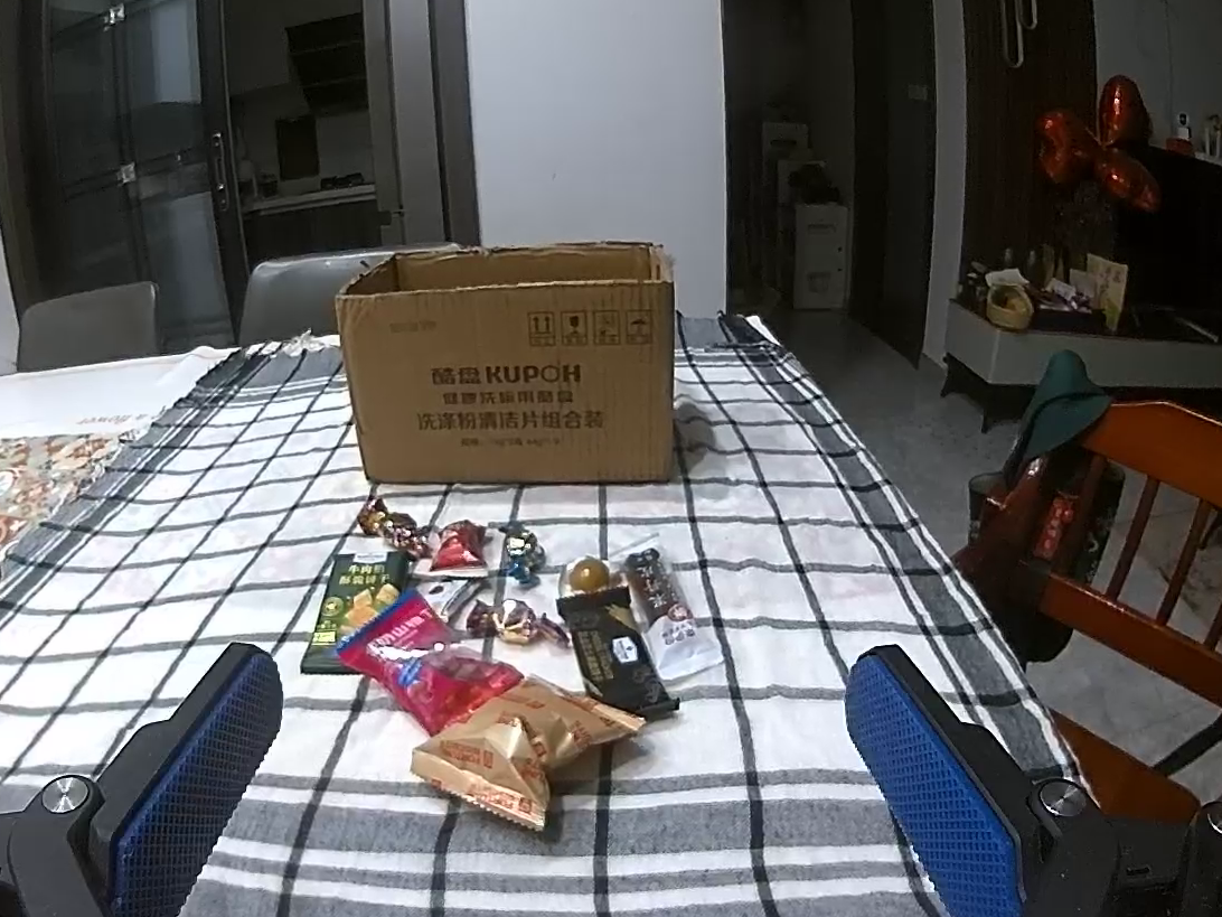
1. Would turning the camera right reduce the error in centring the green packet located at (364, 583)?
No
2. In a y-up frame laid over the photo, is the y component of the offset vector from the green packet located at (364, 583) toward the gold packet located at (495, 756) negative or positive?
Negative
3. If the arm drove the camera straight at either of the gold packet located at (495, 756) or the green packet located at (364, 583) at the same speed, which would leave more time to stop before impact?
The green packet
4. Would nudging the camera rightward bring the green packet located at (364, 583) closer to the middle of the view?
No
5. If each object's y is its pixel distance from the top edge of the image, which is farther from zero, the gold packet located at (495, 756) or the green packet located at (364, 583)?
The gold packet
